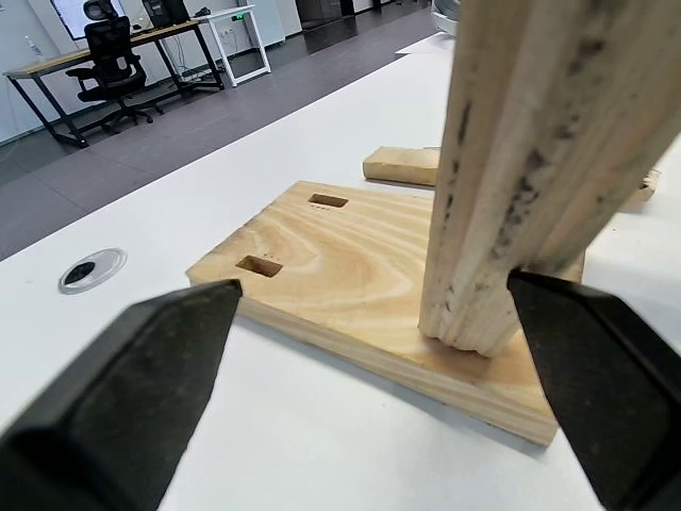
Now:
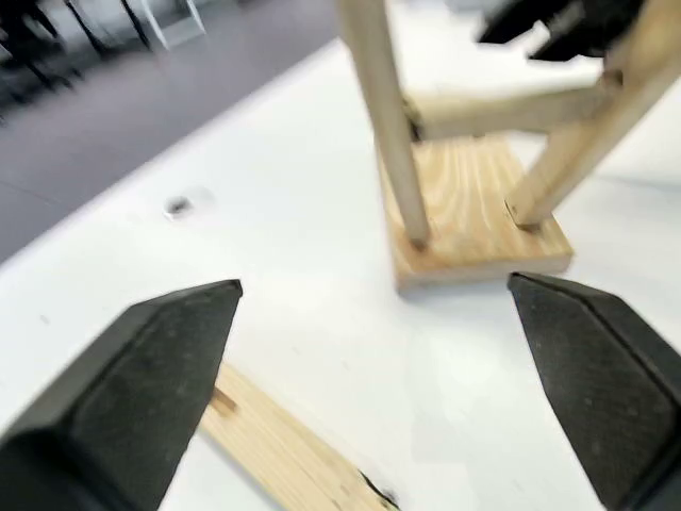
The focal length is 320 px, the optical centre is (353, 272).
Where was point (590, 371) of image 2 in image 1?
on the gripper
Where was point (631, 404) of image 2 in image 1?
on the gripper
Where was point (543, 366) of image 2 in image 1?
on the gripper
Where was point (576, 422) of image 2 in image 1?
on the gripper
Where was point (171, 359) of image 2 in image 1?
on the gripper
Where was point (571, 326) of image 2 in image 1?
on the gripper
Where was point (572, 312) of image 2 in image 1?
on the gripper
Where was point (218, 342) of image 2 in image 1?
on the gripper
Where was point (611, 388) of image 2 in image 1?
on the gripper
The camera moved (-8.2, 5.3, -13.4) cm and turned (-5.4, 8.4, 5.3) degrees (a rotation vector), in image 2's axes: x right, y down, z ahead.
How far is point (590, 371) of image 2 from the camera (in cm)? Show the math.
Same point in image 1: it moves with the camera, so can't triangulate
Estimated depth ≈ 6.7 cm
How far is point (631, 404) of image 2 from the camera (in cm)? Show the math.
Same point in image 1: it moves with the camera, so can't triangulate
Estimated depth ≈ 5.7 cm
